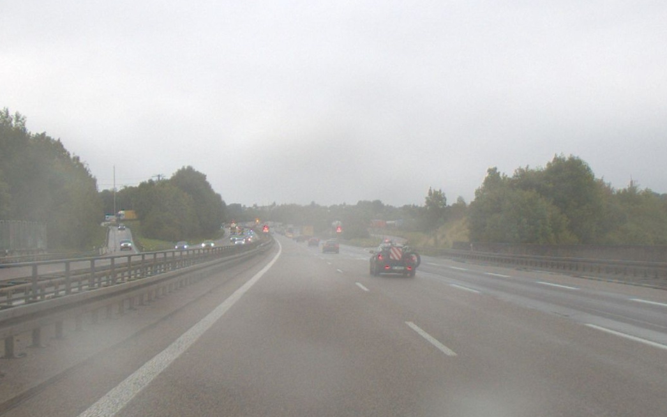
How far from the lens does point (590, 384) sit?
11.9m

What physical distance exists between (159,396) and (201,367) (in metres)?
2.53

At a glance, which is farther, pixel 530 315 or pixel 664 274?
pixel 664 274

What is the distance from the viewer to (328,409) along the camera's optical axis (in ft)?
31.5

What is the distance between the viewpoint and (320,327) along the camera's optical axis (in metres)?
19.5

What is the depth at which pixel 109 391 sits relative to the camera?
10803 mm

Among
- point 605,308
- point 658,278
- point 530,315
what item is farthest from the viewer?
point 658,278

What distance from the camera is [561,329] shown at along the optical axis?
19.8 m

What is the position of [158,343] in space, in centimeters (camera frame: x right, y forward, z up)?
(-277, 1625, -203)

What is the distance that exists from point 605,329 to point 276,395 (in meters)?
10.8

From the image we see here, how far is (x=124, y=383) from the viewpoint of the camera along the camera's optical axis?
11.6 m

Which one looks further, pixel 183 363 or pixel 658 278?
pixel 658 278

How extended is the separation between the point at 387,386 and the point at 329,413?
206 cm

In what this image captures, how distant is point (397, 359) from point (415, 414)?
438 cm

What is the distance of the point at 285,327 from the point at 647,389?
359 inches

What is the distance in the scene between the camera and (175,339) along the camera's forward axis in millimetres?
16827

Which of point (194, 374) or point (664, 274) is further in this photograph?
point (664, 274)

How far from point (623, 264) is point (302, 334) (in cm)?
3110

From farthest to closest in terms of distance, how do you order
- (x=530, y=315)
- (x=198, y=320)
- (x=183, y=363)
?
(x=530, y=315) > (x=198, y=320) > (x=183, y=363)

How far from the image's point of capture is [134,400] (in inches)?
399

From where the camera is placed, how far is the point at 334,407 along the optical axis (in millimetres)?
9991

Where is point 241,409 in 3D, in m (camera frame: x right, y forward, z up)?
(-0.88, 9.76, -1.82)

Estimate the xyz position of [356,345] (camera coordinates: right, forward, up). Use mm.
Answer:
(362, 16032, -2046)
